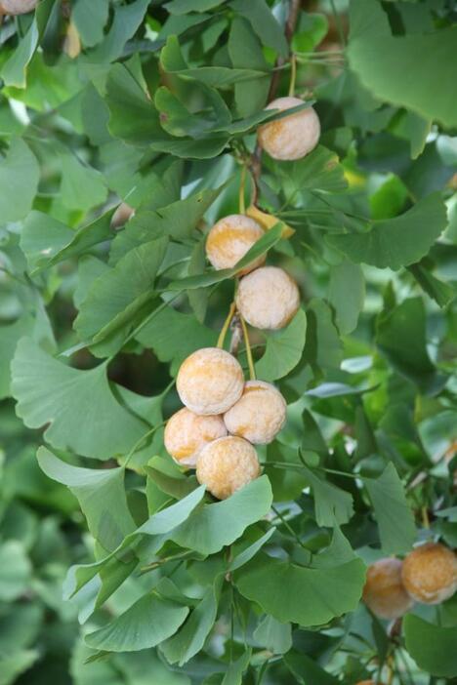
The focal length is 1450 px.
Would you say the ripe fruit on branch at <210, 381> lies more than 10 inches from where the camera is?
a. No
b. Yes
b.
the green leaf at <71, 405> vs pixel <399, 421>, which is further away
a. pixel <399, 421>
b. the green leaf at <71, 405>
a.
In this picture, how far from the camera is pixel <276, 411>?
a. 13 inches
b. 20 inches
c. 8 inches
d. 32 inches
b.
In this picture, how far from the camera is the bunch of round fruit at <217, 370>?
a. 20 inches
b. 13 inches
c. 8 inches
a.
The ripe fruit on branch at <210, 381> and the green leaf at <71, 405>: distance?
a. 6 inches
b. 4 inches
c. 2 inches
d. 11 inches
b.
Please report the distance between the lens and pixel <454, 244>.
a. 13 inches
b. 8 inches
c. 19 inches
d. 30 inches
d.
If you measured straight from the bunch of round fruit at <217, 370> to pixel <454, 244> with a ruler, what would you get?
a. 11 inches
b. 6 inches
a.
